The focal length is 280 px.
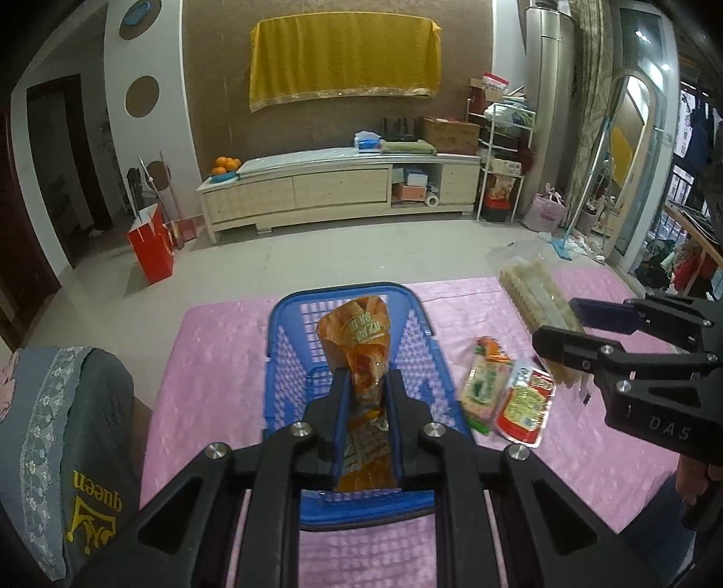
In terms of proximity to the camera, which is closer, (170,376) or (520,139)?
(170,376)

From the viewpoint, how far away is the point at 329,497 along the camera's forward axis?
262 millimetres

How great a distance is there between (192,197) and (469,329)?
76.60 inches

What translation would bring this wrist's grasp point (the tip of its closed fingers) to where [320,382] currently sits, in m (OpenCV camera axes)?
(-0.065, 0.078, 0.250)

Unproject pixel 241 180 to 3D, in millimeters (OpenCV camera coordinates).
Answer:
(-672, -665, 1280)

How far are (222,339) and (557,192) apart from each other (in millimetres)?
2116

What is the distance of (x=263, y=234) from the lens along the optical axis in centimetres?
152.9

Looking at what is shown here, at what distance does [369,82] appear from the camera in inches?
48.86

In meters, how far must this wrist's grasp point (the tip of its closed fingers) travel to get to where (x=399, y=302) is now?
0.218

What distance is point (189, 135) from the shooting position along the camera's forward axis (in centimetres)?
125.6

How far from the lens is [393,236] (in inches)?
58.64

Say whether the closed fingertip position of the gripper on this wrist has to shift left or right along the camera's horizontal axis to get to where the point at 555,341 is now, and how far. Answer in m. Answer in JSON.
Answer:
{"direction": "right", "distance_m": 0.099}

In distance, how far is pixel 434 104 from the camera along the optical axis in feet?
4.680

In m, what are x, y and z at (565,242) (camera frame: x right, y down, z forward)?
(1.283, -0.393, 1.417)

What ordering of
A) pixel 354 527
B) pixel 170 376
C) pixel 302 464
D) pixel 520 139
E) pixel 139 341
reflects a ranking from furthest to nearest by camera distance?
pixel 520 139
pixel 139 341
pixel 170 376
pixel 354 527
pixel 302 464

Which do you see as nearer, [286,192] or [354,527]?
[354,527]

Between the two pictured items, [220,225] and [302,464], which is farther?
[220,225]

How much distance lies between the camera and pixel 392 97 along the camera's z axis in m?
1.375

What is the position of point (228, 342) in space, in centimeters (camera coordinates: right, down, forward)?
(-23.4, 6.6, 42.9)

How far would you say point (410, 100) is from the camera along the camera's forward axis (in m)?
1.394

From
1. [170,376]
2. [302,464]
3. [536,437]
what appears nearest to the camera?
[302,464]

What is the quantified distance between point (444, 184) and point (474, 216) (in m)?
0.341

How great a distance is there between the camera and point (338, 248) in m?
1.405

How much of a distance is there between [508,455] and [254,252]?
4.986ft

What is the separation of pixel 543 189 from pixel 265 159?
5.952 ft

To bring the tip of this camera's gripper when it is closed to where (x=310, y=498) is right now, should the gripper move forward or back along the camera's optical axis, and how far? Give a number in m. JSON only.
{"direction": "forward", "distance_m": 0.105}
